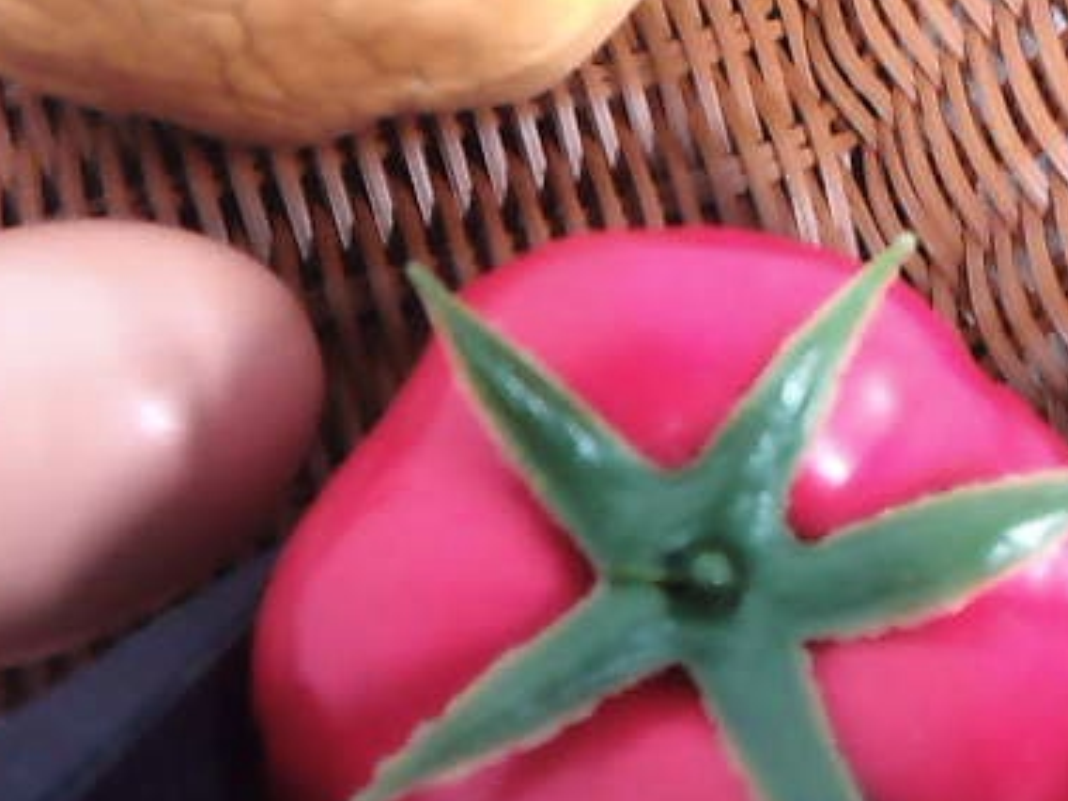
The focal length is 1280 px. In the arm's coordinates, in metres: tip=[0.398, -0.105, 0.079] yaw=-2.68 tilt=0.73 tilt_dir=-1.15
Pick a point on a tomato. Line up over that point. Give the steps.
Tomato: pixel (697, 607)
Spot straight below the gripper: (713, 574)
Error right in the picture ≈ -0.003 m
Error up in the picture ≈ -0.008 m
Picture right, in the arm's axes = (cos(yaw), sin(yaw)) = (cos(-2.68), sin(-2.68)) = (-0.895, -0.445)
Picture up, in the arm's axes = (-sin(yaw), cos(yaw)) = (0.445, -0.895)
Move = error right × picture right + error up × picture up = -0.003 × (-0.895, -0.445) + (-0.008) × (0.445, -0.895) = (-0.001, 0.008) m
Goal = tip + move = (0.398, -0.105) + (-0.001, 0.008) = (0.397, -0.097) m
Length of the move = √((-0.001)² + 0.008²) = 0.008 m
Lined up before moving (within 0.02 m)? 0.008 < 0.02, so yes
